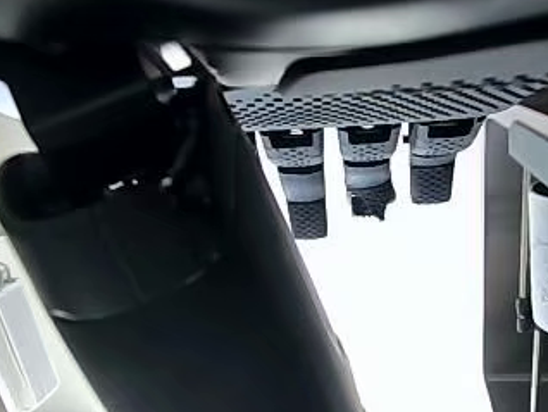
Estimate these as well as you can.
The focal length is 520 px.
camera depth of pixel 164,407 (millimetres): 65
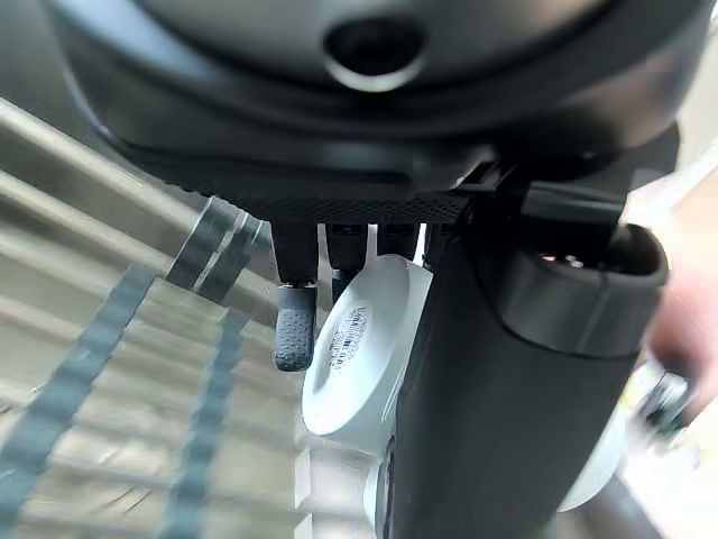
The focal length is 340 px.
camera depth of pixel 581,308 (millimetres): 55
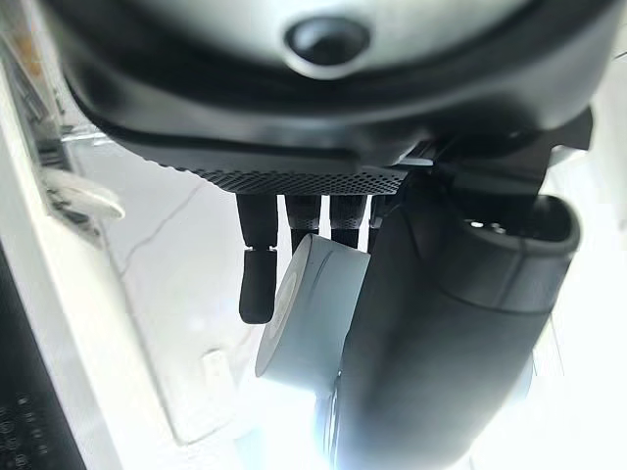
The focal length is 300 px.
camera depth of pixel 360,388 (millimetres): 83
